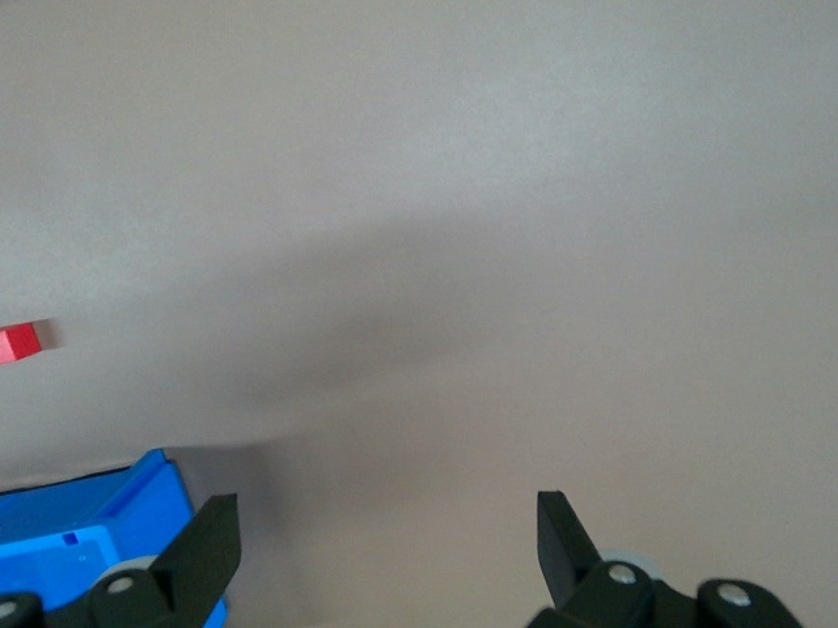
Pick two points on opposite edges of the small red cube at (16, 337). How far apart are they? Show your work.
True size ≈ 3.4 cm
Endpoints: (14, 326), (21, 357)
Apparent size = √((21 − 14)² + (357 − 326)²) = 32 px
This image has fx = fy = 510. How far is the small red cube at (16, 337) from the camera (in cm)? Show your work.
Distance = focal length × true size / apparent size = 510 × 3.4 / 32 = 54.2 cm
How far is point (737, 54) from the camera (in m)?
0.479
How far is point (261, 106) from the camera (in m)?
0.504
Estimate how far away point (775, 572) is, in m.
0.619
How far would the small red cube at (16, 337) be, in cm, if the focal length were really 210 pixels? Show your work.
Distance = focal length × true size / apparent size = 210 × 3.4 / 32 = 22.3 cm
